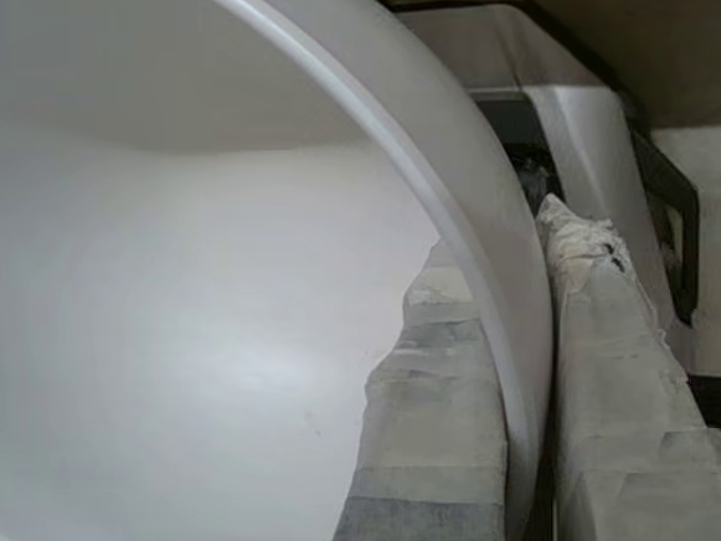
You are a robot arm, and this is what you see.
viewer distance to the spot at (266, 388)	223 millimetres.
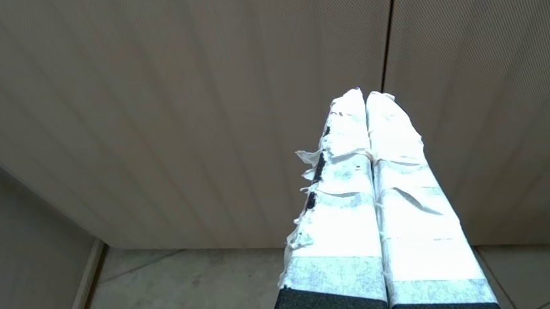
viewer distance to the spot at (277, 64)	347 millimetres.
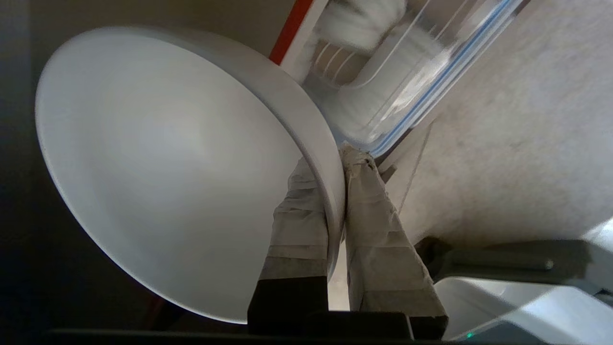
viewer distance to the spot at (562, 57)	496 millimetres.
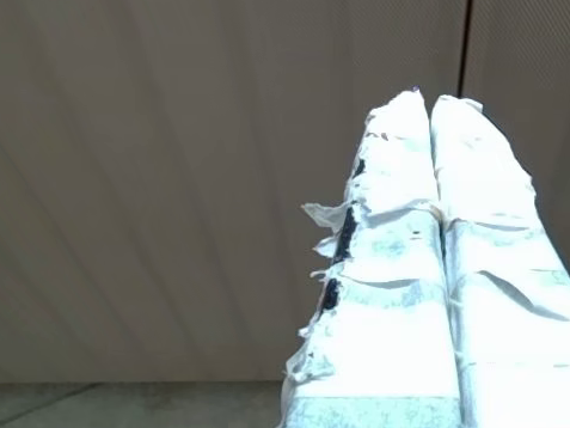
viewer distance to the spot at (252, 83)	368 millimetres.
